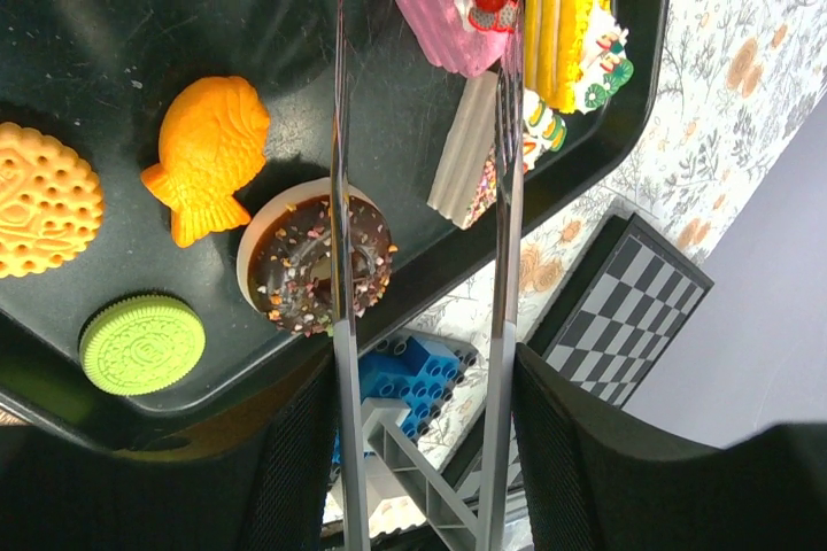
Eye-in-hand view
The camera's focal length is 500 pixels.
How wide does the hand have to open to take the orange fish-shaped sweet, in metres? 0.033 m
Which one is farther, camera-wise: the orange cookie at (24,198) or the chocolate donut? the chocolate donut
Using depth, how far is the chocolate donut at (284,246) from the orange fish-shaped sweet at (217,117), in metres? 0.051 m
How long is the orange fish-shaped sweet at its longest point, in metres? 0.063 m
